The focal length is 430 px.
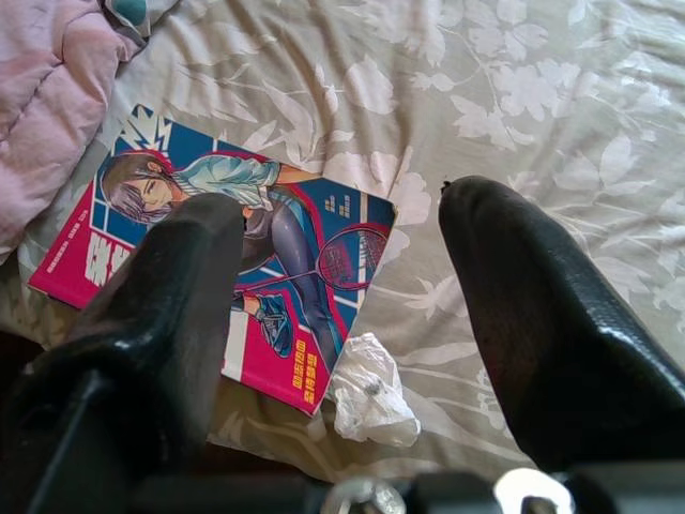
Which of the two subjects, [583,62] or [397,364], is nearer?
[397,364]

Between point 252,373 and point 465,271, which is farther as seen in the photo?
point 252,373

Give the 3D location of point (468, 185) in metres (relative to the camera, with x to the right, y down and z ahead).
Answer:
(0.027, -0.014, 0.091)

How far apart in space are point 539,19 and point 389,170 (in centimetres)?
21.4

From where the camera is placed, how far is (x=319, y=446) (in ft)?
0.93

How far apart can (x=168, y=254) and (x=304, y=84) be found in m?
0.32

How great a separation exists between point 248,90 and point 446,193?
0.29 m

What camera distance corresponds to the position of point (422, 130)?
13.58 inches

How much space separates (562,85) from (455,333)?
0.24 metres

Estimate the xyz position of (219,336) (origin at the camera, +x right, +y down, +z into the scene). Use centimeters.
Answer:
(-2.2, 1.6, 8.1)

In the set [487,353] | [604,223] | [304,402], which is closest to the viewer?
[487,353]

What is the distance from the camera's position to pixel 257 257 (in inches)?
11.53

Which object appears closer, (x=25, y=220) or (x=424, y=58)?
(x=25, y=220)

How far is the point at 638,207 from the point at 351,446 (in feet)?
0.92

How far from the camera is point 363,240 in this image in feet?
0.96

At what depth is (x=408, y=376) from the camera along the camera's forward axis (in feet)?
0.94

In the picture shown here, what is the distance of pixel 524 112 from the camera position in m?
0.35

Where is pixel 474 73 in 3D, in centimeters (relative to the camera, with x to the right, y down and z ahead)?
(11.6, -15.2, 36.5)

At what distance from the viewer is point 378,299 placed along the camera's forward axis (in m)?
0.30

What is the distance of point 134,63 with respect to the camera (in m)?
0.34

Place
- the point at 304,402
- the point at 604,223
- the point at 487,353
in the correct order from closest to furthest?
the point at 487,353
the point at 304,402
the point at 604,223

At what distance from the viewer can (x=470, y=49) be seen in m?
0.37

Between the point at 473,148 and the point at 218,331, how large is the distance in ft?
1.01
